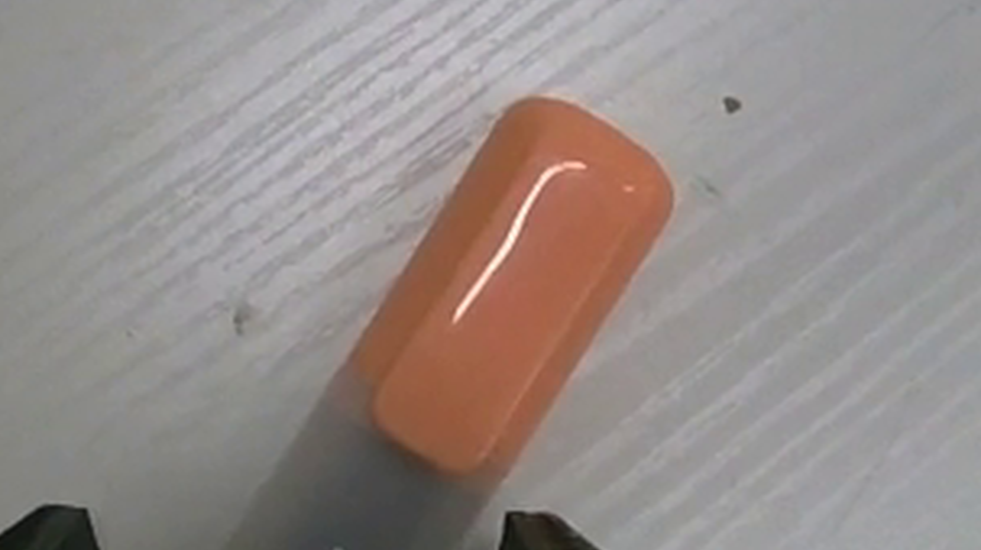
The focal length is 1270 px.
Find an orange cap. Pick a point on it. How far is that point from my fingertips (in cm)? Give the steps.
Where the fingertips would meet: pixel (292, 534), depth ≈ 14.9 cm
Orange cap: pixel (545, 231), depth ≈ 14.4 cm
Forward = object depth - fingertip depth = 14.4 - 14.9 = -0.5 cm
Right of the fingertips ≈ 2.9 cm
Down from the fingertips ≈ -3.5 cm
Total distance = √(forward² + right² + down²) = √((-0.5)² + 2.9² + (-3.5)²) = 4.6 cm
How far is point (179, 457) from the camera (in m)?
0.158
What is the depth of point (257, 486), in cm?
15.7
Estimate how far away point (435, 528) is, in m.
0.149
